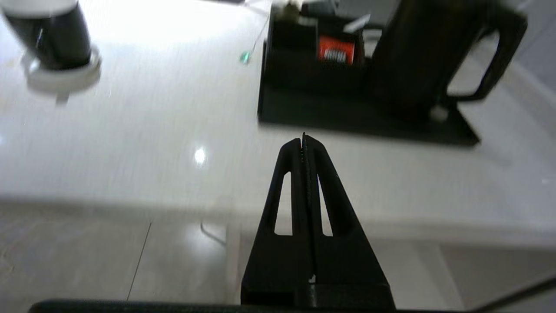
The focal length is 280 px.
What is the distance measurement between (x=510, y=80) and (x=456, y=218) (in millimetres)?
449

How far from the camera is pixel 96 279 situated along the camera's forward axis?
1.020 m

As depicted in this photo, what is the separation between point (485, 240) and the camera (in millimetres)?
362

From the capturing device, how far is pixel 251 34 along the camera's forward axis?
22.22 inches

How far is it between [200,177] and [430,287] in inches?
23.65

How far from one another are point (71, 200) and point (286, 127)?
261mm

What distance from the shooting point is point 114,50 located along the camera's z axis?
46.5 cm

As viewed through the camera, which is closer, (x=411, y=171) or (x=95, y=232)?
(x=411, y=171)

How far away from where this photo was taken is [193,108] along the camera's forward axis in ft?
1.300

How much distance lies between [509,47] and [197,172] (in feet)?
1.291

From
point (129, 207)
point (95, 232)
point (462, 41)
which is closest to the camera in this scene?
point (129, 207)

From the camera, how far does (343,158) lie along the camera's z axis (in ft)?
1.209

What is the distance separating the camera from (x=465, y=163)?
409 mm

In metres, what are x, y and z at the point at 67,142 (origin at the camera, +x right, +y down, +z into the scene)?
(-0.252, -0.017, 0.330)

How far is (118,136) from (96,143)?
0.025m

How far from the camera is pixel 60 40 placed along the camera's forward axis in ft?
1.230

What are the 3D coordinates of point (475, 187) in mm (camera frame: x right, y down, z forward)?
(268, 42, 383)

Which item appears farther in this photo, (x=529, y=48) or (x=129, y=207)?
(x=529, y=48)

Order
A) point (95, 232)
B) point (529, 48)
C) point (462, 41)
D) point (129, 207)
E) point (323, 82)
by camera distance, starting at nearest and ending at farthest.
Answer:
point (129, 207) → point (462, 41) → point (323, 82) → point (529, 48) → point (95, 232)

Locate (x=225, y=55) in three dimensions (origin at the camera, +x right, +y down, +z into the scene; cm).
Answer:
(-9.7, -17.9, 49.7)

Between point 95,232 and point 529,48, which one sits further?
point 95,232

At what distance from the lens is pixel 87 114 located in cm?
36.3

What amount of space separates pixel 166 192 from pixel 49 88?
25.5cm
